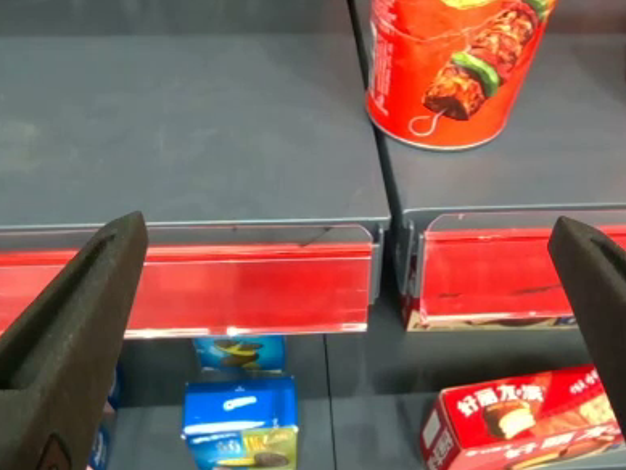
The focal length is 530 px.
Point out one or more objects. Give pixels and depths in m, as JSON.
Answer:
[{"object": "red can", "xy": [456, 39], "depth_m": 0.195}]

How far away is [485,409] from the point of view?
1.452 ft

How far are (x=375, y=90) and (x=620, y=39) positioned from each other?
156 mm

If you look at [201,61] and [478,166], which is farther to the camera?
[201,61]

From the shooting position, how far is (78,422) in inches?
3.25

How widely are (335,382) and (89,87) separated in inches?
15.84

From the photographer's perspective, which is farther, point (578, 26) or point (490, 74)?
point (578, 26)

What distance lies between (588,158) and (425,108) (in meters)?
0.076

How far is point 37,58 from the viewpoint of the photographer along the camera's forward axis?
271 mm

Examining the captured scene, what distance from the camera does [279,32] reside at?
0.936 ft

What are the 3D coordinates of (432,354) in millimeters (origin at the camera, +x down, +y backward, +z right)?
(133, -578, 132)

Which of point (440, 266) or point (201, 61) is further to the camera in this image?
point (201, 61)

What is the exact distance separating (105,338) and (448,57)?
0.162 m

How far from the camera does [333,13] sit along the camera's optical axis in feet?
0.980

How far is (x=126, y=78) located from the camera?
0.261 metres

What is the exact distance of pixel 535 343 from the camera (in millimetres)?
585

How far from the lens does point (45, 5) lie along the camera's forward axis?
0.992ft

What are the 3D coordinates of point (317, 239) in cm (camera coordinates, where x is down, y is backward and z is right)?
(0.2, -20.2, 0.2)
